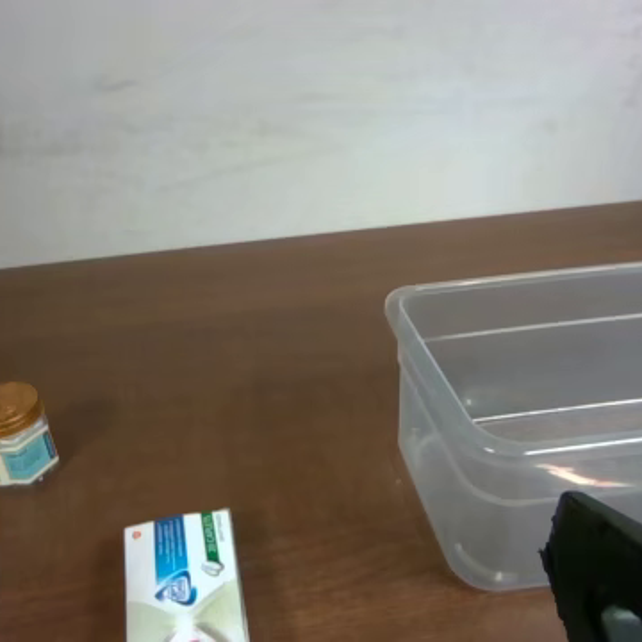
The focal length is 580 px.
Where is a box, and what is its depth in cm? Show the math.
Location: (184, 580)
Edge pixels: (127, 578), (238, 575)
Apparent size = sqrt((238 - 127)^2 + (578 - 575)^2) = 111 px
True size: about 4.9 cm
Depth = focal length * true size / apparent size = 580 * 4.9 / 111 = 25.6 cm
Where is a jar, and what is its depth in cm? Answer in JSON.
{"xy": [6, 409], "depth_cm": 32.3}
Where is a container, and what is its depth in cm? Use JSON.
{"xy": [632, 384], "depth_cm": 34.7}
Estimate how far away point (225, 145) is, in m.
0.589
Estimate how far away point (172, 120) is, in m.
0.569
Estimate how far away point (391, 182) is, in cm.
63.3
